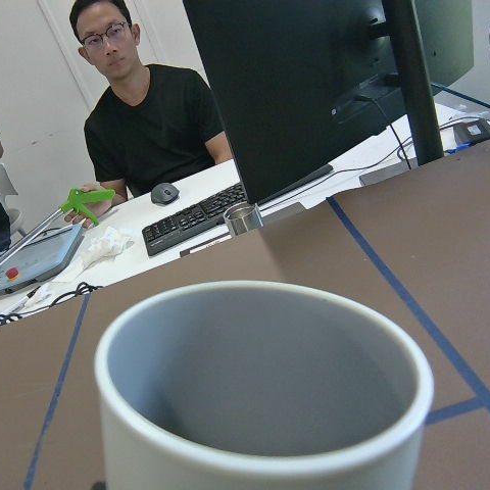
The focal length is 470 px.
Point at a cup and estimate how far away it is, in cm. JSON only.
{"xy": [251, 385], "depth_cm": 15.8}
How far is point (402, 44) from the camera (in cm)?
65.6
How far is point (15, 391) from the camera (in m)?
0.591
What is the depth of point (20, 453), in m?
0.490
